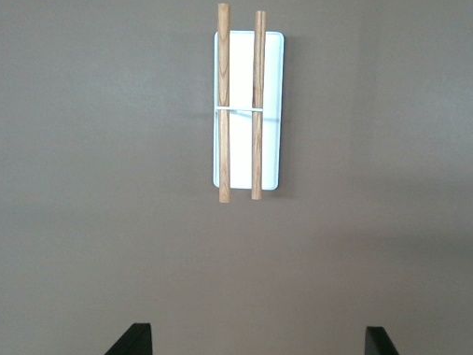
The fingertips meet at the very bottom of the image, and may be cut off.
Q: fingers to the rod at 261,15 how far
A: Roughly 420 mm.
